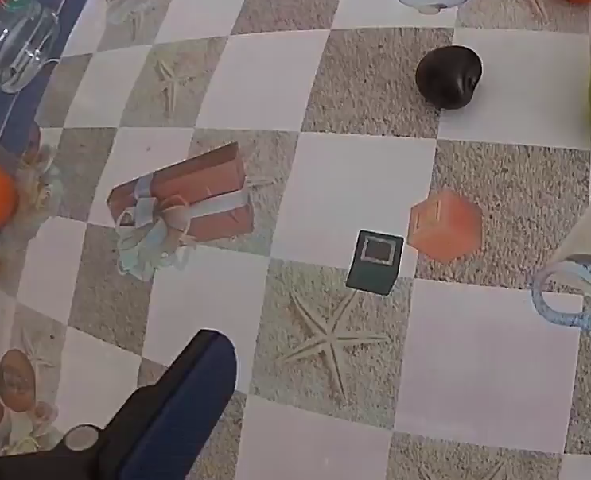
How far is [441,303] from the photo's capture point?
7.20 inches

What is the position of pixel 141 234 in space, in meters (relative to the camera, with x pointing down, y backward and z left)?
(-0.001, -0.259, 0.085)

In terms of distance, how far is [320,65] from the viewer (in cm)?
23.8

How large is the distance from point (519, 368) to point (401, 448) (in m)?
0.056

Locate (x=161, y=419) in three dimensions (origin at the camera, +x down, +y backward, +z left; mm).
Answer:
(33, -86, 27)

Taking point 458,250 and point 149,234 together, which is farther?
point 149,234

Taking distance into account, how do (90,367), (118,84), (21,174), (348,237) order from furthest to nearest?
(21,174), (118,84), (90,367), (348,237)

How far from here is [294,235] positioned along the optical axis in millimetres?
218

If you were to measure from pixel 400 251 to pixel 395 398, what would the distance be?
0.195 feet

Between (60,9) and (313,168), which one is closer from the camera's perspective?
(313,168)

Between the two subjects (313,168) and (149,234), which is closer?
(313,168)

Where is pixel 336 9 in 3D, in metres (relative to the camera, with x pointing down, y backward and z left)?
(-0.124, -0.245, -0.017)

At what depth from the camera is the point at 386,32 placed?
22.7 centimetres

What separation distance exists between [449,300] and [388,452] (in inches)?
2.59

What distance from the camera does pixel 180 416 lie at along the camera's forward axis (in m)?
0.093

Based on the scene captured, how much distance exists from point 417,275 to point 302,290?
5.0 cm

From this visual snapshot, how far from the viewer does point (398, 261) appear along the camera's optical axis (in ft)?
0.638

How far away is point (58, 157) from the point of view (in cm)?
31.5

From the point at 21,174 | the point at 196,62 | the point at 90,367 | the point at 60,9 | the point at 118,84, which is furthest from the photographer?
the point at 60,9

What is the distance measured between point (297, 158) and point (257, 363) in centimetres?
9.5

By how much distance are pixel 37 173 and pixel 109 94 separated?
3.22 inches

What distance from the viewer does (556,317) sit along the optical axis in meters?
0.162

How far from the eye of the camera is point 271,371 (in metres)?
0.208
